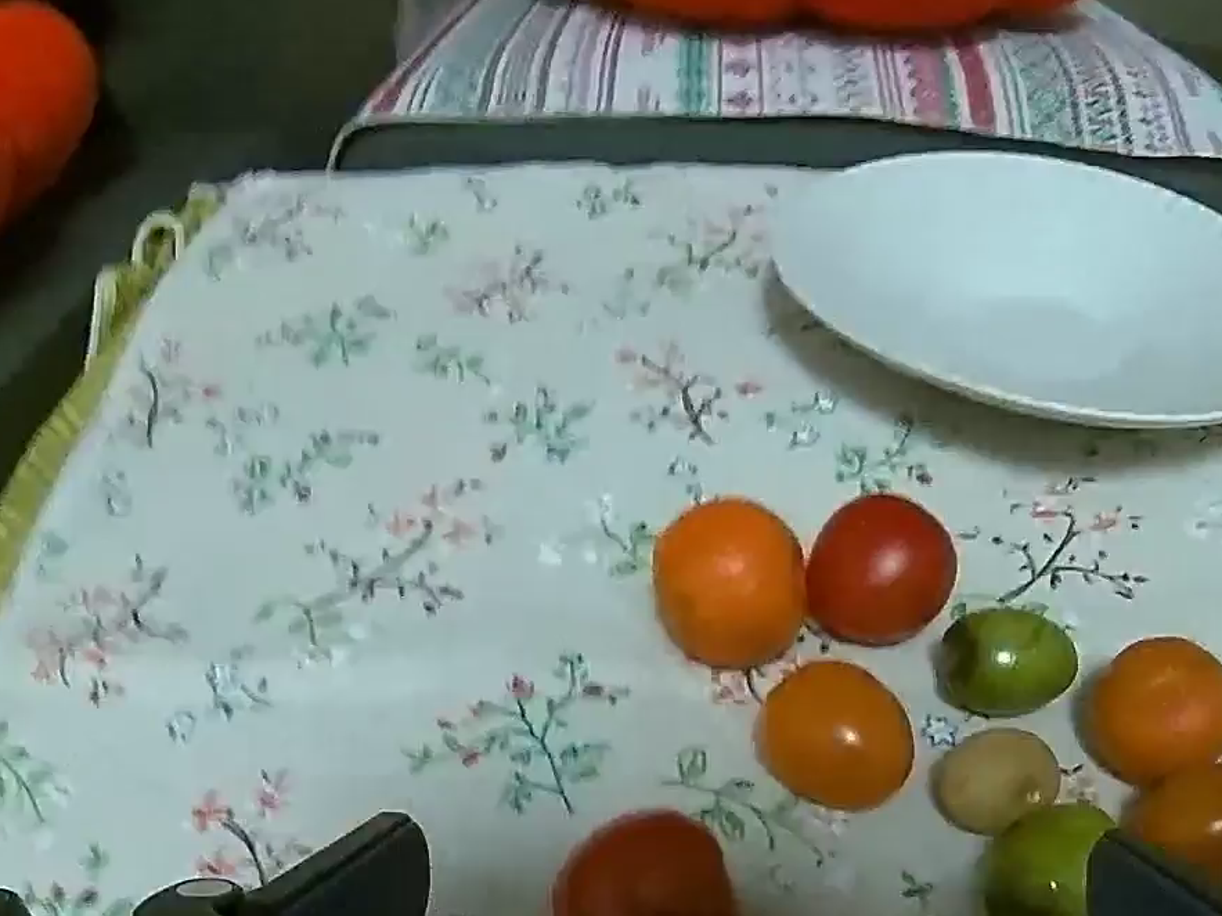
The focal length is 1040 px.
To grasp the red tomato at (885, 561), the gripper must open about 0.04 metres.
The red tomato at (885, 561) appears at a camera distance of 0.27 metres.
